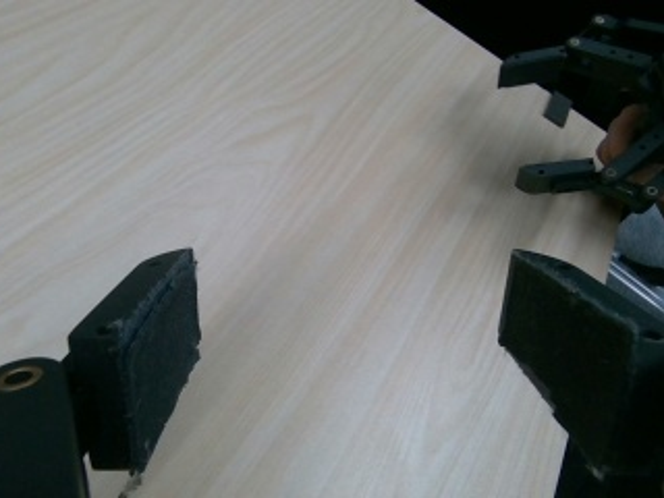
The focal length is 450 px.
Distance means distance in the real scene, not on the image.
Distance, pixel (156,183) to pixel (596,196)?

34.3 cm

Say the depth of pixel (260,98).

30.7 cm

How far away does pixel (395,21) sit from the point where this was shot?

41.3 cm

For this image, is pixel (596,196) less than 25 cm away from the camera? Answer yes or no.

no

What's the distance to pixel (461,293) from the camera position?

28.1 cm

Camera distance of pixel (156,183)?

24.6 cm

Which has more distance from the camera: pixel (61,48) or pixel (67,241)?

pixel (61,48)

